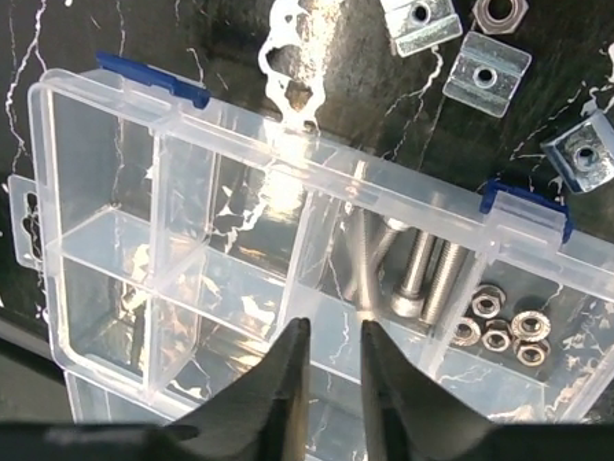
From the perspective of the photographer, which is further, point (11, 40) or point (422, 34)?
point (11, 40)

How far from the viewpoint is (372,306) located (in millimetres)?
206

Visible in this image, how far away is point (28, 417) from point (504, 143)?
0.336 meters

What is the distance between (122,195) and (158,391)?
8.7 cm

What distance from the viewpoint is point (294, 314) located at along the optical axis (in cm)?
19.2

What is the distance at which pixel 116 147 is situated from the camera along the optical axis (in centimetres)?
22.5

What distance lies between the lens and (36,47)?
0.721ft

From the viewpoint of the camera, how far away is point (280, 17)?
0.584 feet

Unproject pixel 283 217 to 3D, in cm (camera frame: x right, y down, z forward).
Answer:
(-0.9, -0.5, 21.1)

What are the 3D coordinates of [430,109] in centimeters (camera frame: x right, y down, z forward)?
(4.0, -3.9, 17.2)

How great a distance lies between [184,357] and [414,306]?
0.387 ft

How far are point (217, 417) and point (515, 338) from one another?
14.4 centimetres

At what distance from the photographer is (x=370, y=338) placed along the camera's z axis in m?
0.127

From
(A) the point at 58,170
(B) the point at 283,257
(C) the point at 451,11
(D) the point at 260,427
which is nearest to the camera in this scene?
(D) the point at 260,427

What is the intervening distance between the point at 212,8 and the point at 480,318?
0.472 feet

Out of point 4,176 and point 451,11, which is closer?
point 451,11

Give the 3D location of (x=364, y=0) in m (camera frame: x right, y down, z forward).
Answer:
(0.018, -0.070, 0.166)

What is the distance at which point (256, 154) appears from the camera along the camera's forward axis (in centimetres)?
16.0

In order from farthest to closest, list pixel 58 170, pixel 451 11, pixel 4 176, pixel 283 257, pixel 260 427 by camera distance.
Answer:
1. pixel 4 176
2. pixel 283 257
3. pixel 58 170
4. pixel 451 11
5. pixel 260 427

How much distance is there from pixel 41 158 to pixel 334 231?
4.08 inches

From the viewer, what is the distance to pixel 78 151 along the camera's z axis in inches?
8.00

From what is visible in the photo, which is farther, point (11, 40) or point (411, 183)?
point (11, 40)

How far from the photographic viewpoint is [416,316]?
199 millimetres
